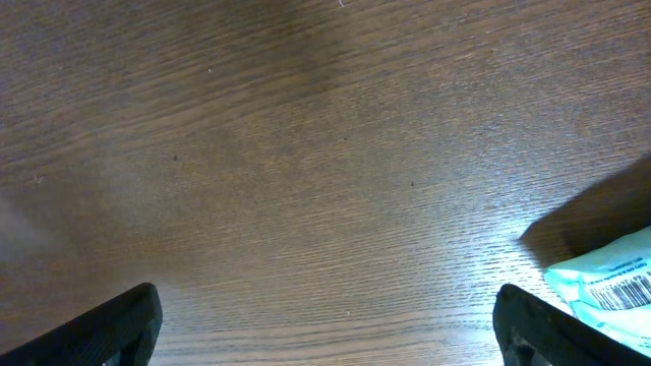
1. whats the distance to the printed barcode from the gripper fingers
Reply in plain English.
Straight-line range from the fingertips to the printed barcode: 6.0 inches.
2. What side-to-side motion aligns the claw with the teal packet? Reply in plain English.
The left/right displacement of the teal packet relative to the tool tip is 5.3 inches to the right.
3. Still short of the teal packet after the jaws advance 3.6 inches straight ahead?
No.
